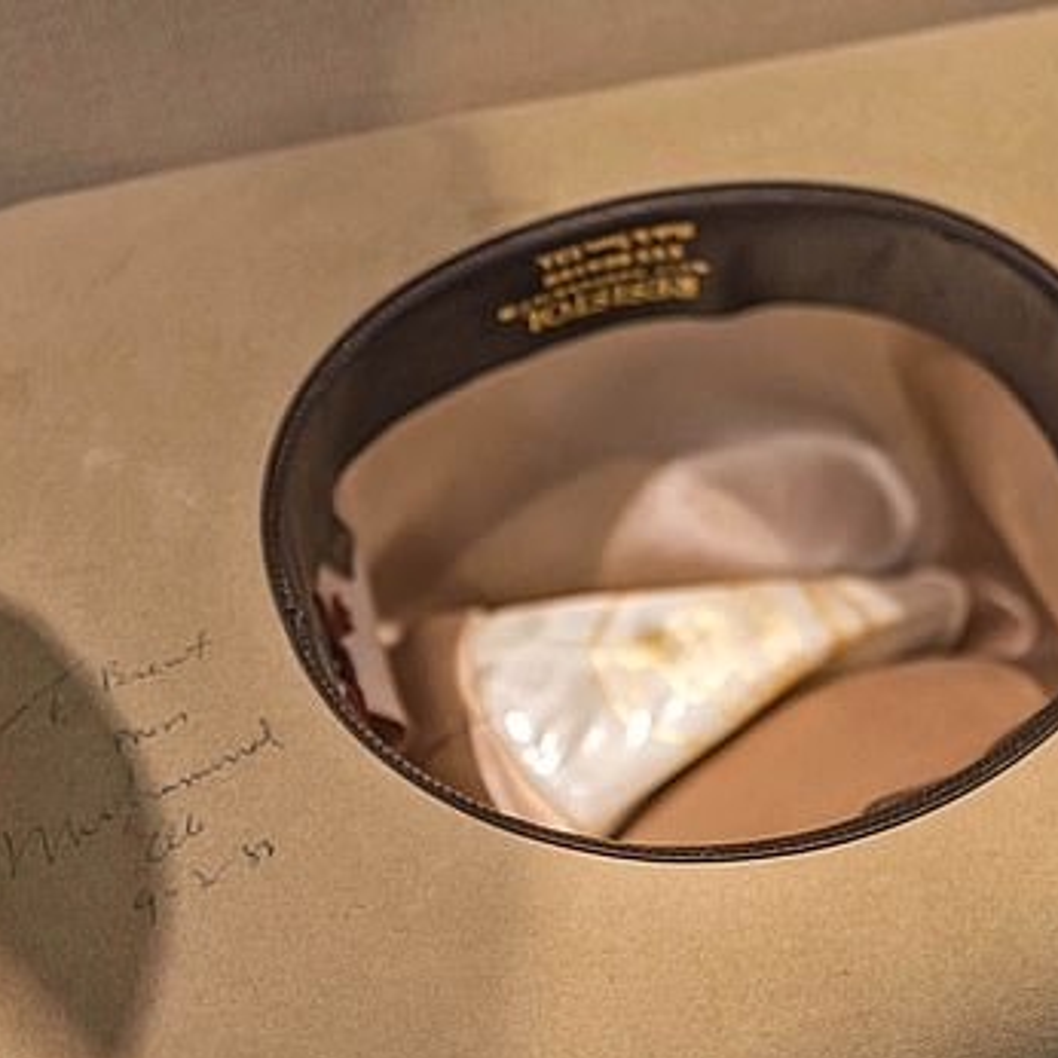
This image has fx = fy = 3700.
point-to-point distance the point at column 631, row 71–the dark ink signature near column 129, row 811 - 23.0 cm
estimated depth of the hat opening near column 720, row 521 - 87.3 cm
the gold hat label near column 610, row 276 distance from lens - 80.2 cm
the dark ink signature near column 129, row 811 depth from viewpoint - 69.1 cm
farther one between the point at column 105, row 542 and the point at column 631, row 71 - the point at column 631, row 71
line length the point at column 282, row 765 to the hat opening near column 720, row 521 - 20.5 cm
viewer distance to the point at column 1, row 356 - 74.5 cm
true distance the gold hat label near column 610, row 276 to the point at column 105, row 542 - 14.2 cm
